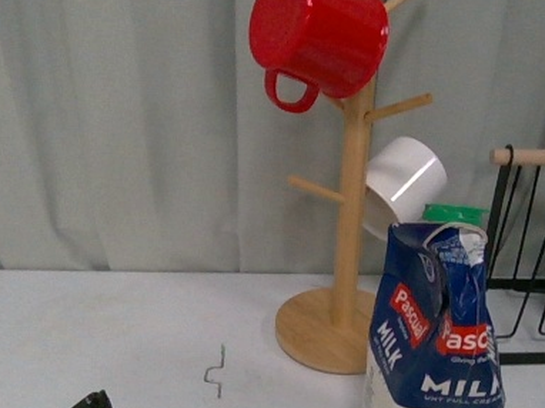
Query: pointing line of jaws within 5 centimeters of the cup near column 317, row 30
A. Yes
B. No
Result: A
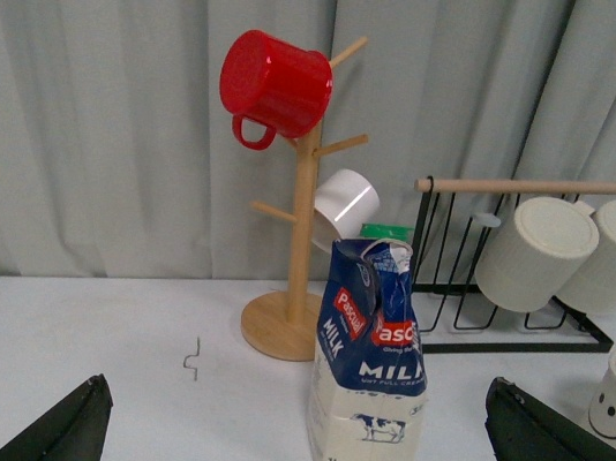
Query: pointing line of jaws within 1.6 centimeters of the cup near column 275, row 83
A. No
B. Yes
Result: A
